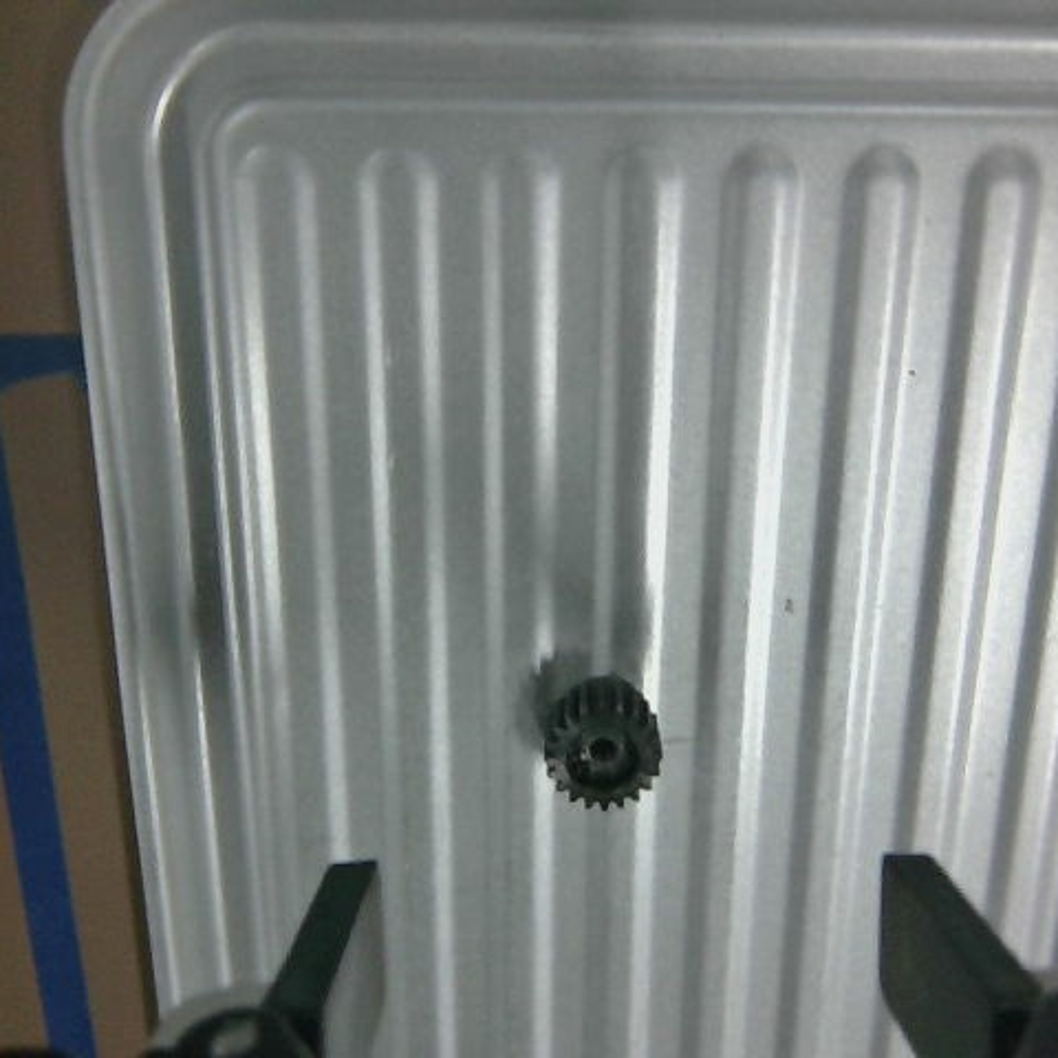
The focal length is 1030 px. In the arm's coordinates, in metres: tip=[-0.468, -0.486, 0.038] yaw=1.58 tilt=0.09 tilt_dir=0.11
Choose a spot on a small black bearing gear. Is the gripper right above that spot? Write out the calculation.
Small black bearing gear: at (602, 728)
Going straight down, the gripper lands at: (614, 813)
Error right in the picture ≈ -0.002 m
Error up in the picture ≈ 0.016 m
Picture right, in the arm's axes = (cos(yaw), sin(yaw)) = (cos(1.58), sin(1.58)) = (-0.009, 1.000)
Picture up, in the arm's axes = (-sin(yaw), cos(yaw)) = (-1.000, -0.009)
Move = error right * picture right + error up * picture up = -0.002 * (-0.009, 1.000) + 0.016 * (-1.000, -0.009) = (-0.016, -0.002) m
Target = tip + move = (-0.468, -0.486) + (-0.016, -0.002) = (-0.484, -0.488) m
Distance to move = sqrt((-0.016)^2 + (-0.002)^2) = 0.016 m
Lined up (within 0.02 m)? 0.016 < 0.02, so yes
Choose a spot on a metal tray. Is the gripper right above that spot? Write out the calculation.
Metal tray: at (774, 364)
Going straight down, the gripper lands at: (614, 813)
Error right in the picture ≈ 0.030 m
Error up in the picture ≈ 0.081 m
Picture right, in the arm's axes = (cos(yaw), sin(yaw)) = (cos(1.58), sin(1.58)) = (-0.009, 1.000)
Picture up, in the arm's axes = (-sin(yaw), cos(yaw)) = (-1.000, -0.009)
Move = error right * picture right + error up * picture up = 0.030 * (-0.009, 1.000) + 0.081 * (-1.000, -0.009) = (-0.081, 0.029) m
Target = tip + move = (-0.468, -0.486) + (-0.081, 0.029) = (-0.549, -0.457) m
Distance to move = sqrt((-0.081)^2 + 0.029^2) = 0.086 m
Lined up (within 0.02 m)? 0.086 >= 0.02, so no
